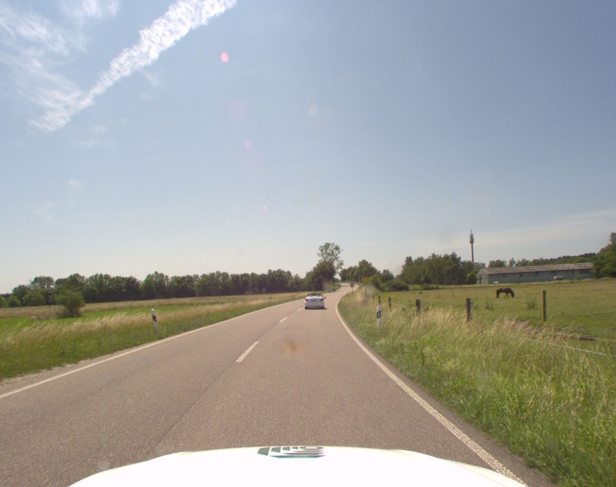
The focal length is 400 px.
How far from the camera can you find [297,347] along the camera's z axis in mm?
11136

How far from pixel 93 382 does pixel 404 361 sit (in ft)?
19.3

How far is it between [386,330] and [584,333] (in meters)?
7.05

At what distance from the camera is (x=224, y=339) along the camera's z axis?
13138mm

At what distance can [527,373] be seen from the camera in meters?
6.23

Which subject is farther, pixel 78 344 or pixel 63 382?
pixel 78 344

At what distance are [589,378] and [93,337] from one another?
13.5 metres

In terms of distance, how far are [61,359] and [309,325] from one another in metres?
10.6

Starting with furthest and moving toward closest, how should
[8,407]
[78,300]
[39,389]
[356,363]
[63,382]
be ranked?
[78,300]
[356,363]
[63,382]
[39,389]
[8,407]

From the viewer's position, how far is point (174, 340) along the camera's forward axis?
13.1 m

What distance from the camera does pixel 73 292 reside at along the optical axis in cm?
5279

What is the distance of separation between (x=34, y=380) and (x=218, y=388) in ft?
11.9

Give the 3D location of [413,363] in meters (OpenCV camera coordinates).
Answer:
(2.04, 2.32, 7.81)

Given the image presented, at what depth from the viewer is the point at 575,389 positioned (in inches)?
201

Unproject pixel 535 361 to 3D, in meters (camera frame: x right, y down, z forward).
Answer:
(4.02, 2.09, 7.23)

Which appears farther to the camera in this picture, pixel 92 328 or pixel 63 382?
pixel 92 328

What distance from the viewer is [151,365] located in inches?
330

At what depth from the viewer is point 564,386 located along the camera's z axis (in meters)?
5.47

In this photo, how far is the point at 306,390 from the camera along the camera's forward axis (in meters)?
6.26

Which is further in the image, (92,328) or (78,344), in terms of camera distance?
(92,328)

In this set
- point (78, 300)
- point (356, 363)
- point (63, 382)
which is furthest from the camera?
point (78, 300)

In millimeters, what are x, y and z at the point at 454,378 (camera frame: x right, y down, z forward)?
(2095, 1934, 5784)

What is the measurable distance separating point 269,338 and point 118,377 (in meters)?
6.64
